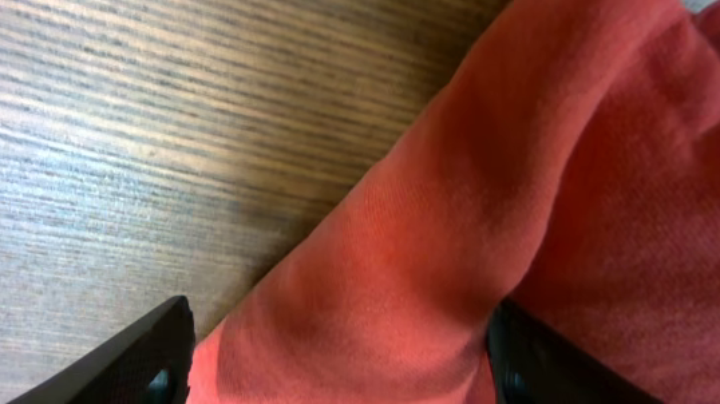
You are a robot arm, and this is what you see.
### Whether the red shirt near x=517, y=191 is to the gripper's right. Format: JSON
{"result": true}

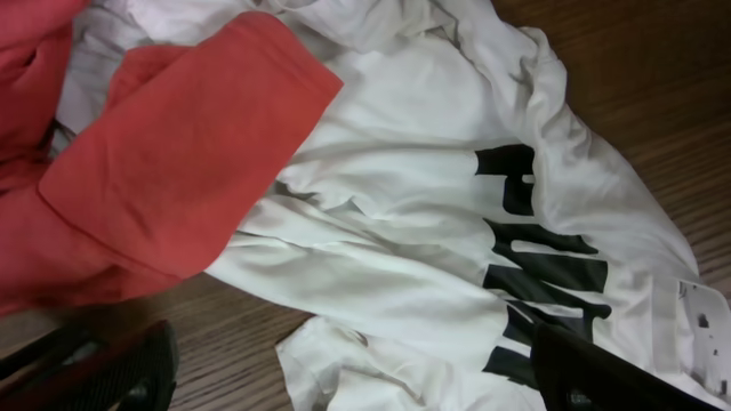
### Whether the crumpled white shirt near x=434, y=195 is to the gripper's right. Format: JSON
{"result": true}

